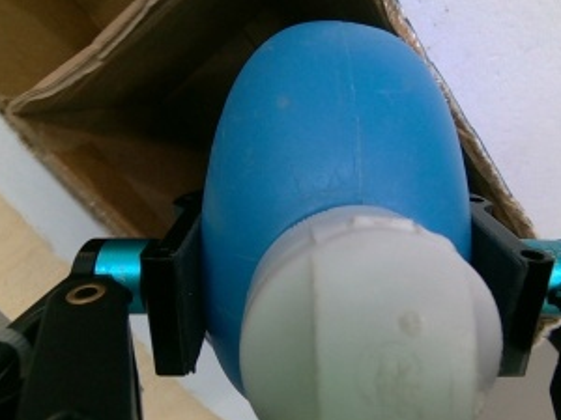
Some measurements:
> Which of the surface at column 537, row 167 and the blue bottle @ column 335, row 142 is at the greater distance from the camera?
the surface at column 537, row 167
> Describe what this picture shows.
A gripper's two black jaws are on either side of a blue plastic bottle with a white cap, above an open cardboard box.
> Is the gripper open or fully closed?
Open, around an object
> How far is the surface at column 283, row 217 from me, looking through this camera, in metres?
0.076 meters
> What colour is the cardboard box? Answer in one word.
Brown
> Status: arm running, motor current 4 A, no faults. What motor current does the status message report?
4 A
